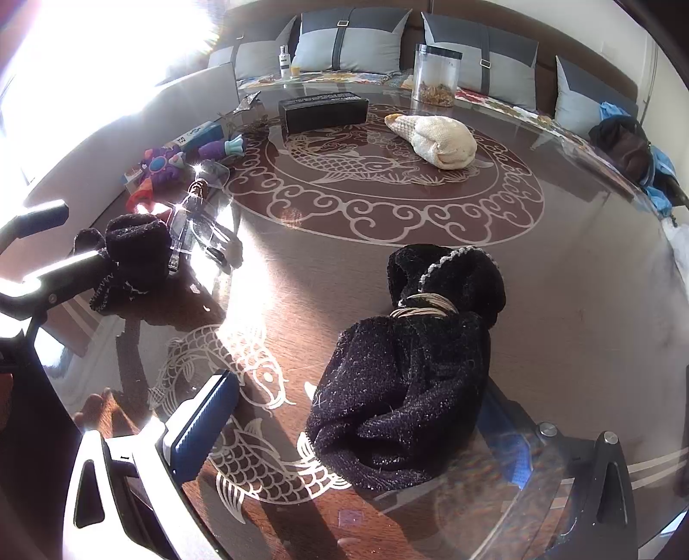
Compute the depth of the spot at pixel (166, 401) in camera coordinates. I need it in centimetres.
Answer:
The scene depth at the spot at pixel (166, 401) is 10.4 cm.
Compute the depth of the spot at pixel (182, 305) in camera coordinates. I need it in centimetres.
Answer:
The scene depth at the spot at pixel (182, 305) is 13.6 cm.
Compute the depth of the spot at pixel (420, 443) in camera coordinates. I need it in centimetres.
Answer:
The scene depth at the spot at pixel (420, 443) is 6.4 cm.
